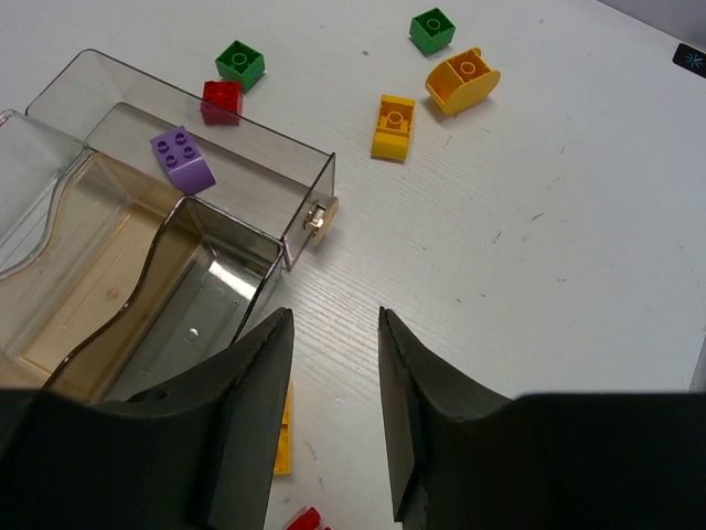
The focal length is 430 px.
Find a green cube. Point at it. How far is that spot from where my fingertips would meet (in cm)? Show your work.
Where the fingertips would meet: pixel (334, 319), depth ≈ 14.9 cm
Green cube: pixel (241, 63), depth ≈ 40.8 cm
Ahead = object depth − fingertip depth = 40.8 − 14.9 = 25.9 cm
Right of the fingertips ≈ -10.0 cm
Down from the fingertips ≈ -21.4 cm
Straight-line distance = √(ahead² + right² + down²) = √(25.9² + (-10.0)² + (-21.4)²) = 35.1 cm
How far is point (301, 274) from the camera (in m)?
0.354
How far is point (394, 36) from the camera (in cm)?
44.4
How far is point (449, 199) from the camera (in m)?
0.386
